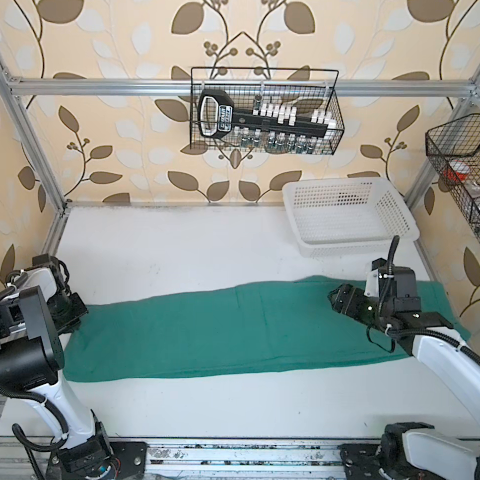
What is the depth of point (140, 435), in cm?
79.3
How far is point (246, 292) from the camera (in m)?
1.003
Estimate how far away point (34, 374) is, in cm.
50.0
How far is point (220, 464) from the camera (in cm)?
76.4
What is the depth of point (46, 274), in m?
0.694
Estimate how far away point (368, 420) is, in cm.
80.9
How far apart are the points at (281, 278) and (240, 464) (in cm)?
48.8
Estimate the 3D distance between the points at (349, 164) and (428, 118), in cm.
23.5
